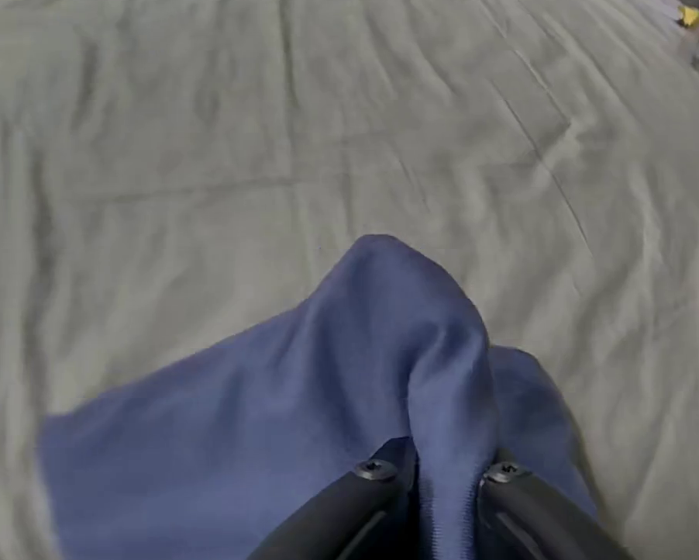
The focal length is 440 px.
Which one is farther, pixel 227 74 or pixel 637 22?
pixel 637 22

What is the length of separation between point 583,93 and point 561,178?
152mm

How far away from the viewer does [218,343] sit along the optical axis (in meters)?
0.224

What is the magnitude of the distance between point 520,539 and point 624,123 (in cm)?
43.7

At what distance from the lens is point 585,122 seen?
0.360 m

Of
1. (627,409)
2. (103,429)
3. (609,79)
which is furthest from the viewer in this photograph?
(609,79)

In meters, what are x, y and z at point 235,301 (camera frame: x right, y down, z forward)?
(-0.064, 0.012, 0.246)

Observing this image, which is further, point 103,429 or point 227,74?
point 227,74

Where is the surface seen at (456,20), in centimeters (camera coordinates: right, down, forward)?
(11.4, -30.3, 44.5)

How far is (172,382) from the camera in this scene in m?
0.208

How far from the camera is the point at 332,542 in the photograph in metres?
0.070

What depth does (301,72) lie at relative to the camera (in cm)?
36.4

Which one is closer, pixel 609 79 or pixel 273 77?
pixel 273 77

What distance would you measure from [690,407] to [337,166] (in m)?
0.293

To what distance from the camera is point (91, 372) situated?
218 mm

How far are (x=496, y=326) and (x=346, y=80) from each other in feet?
0.817

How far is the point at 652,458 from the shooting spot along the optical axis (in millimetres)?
203

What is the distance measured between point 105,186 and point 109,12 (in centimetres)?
31.5

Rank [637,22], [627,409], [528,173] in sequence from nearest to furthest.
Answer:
[627,409]
[528,173]
[637,22]

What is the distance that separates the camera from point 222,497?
6.89 inches

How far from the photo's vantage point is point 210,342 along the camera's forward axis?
232 millimetres

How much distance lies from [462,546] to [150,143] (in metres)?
0.325

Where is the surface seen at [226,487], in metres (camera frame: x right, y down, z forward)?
(-0.056, 0.089, 0.177)
